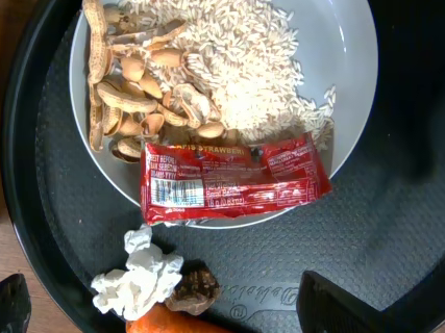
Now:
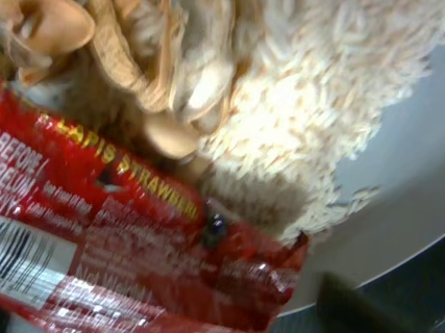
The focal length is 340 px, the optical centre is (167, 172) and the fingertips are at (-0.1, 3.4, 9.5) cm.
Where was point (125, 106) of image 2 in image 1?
[189, 132]
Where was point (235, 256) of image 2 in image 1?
[270, 156]
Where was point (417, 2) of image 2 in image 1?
[256, 24]
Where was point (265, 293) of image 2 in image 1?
[295, 162]
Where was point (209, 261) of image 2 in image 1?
[263, 165]
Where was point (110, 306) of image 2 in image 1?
[227, 194]
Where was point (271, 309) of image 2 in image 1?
[302, 166]
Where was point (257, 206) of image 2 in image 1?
[275, 133]
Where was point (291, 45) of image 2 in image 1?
[219, 75]
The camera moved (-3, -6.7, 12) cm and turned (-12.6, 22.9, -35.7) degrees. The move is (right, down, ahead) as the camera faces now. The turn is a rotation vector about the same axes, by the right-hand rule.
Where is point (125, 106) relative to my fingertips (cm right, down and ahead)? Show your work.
Match in image 1: (189, 132)
Lens distortion: small
Without the rotation = (189, 132) rotated by (12.6, -22.9, 35.7) degrees = (102, 33)
Parallax in y = 33 - 106 = -73 px
Pixels from centre = 33 - 172 = -139 px
Depth = (focal length · move down - pixels from centre · move ahead) / parallax = (340 · (-6.7) - (-139) · 12) / (-73) = (-2278 - (-1668)) / (-73) = -610 / (-73) = 8.4 cm
Right of the camera = (x - centre x) · depth / focal length = (125 - 167) · 8.4 / 340 = -1.0 cm
Down from the camera = (y - centre y) · depth / focal length = (106 - 172) · 8.4 / 340 = -1.6 cm
Offset = (right, down, depth) - fingertips = (-1.0, -1.6, 8.4) - (-0.1, 3.4, 9.5) = (-0.9, -5.0, -1.1) cm
Between the fingers? no
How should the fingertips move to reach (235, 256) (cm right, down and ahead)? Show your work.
Match in image 1: (270, 156)
Lens distortion: small
Without the rotation = (270, 156) rotated by (12.6, -22.9, 35.7) degrees = (153, 107)
Parallax in y = 107 - 256 = -149 px
Pixels from centre = 107 - 172 = -65 px
Depth = (focal length · move down - pixels from centre · move ahead) / parallax = (340 · (-6.7) - (-65) · 12) / (-149) = (-2278 - (-780)) / (-149) = -1498 / (-149) = 10.1 cm
Right of the camera = (x - centre x) · depth / focal length = (235 - 167) · 10.1 / 340 = 2.0 cm
Down from the camera = (y - centre y) · depth / focal length = (256 - 172) · 10.1 / 340 = 2.5 cm
Offset = (right, down, depth) - fingertips = (2.0, 2.5, 10.1) - (-0.1, 3.4, 9.5) = (2.1, -0.9, 0.6) cm
Between the fingers? maybe
